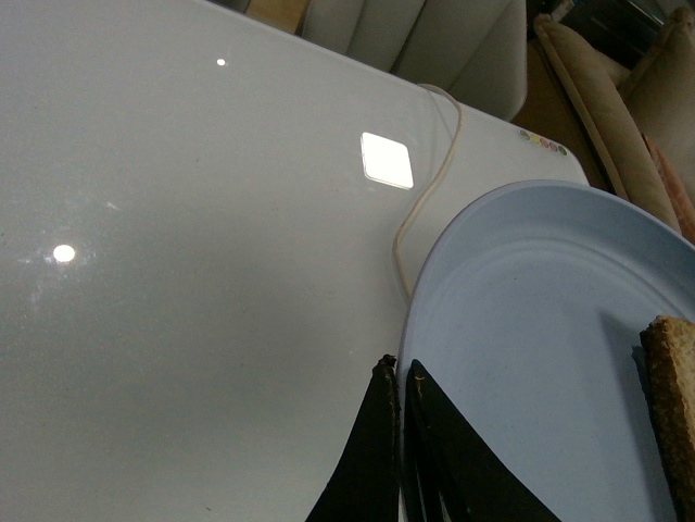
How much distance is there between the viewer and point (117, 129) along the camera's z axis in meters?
0.410

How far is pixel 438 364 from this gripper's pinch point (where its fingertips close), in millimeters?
26

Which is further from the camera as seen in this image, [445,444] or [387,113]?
[387,113]

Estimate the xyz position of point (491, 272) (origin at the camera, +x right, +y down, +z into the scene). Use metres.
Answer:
(0.049, 0.002, 0.147)

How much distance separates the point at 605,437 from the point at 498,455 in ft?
0.142

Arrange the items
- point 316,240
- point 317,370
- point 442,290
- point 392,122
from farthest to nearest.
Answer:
point 392,122, point 316,240, point 317,370, point 442,290

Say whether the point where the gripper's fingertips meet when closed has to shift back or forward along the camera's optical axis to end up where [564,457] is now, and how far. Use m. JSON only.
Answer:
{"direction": "forward", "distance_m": 0.024}

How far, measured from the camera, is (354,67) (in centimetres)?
64.4

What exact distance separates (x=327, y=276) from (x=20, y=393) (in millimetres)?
262

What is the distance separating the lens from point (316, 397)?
0.378m

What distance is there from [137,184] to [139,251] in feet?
0.232

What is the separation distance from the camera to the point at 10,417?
0.895ft

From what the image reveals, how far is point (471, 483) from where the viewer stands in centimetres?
6.5

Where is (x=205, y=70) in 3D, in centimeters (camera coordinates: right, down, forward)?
(-16.6, -22.9, 50.2)

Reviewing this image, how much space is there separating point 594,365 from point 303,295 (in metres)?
0.299

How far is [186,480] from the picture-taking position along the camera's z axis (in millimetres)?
304

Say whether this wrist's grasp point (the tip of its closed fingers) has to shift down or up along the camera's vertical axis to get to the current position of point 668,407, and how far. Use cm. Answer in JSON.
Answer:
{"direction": "down", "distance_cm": 2.6}

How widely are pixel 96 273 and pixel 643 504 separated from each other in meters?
0.360

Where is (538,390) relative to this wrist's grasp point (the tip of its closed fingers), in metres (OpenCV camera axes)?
(0.050, 0.017, 0.032)

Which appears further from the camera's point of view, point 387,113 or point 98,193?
point 387,113

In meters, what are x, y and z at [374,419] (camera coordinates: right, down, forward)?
(0.005, 0.027, 0.077)

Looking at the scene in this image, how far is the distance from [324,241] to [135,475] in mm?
267

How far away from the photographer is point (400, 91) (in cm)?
66.9

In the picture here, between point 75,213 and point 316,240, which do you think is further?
point 316,240

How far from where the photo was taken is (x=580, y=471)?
125 mm

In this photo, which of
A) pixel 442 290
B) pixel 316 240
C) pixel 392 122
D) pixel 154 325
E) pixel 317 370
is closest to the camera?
pixel 442 290

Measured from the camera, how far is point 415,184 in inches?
22.84
